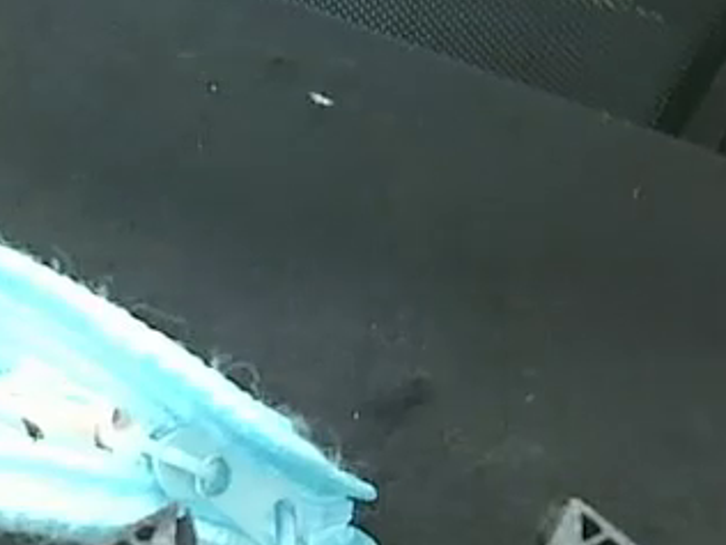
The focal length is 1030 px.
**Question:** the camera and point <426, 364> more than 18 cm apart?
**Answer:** Yes.

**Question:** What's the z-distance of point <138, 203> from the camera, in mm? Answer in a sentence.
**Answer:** Point <138, 203> appears at a camera distance of 370 mm.

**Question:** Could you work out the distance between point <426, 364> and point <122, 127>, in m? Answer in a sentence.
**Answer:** The straight-line distance between point <426, 364> and point <122, 127> is 0.150 m.

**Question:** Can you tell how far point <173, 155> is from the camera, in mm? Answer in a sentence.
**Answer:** Looking through the camera, point <173, 155> is about 383 mm away.

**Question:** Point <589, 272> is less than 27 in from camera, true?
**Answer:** Yes.

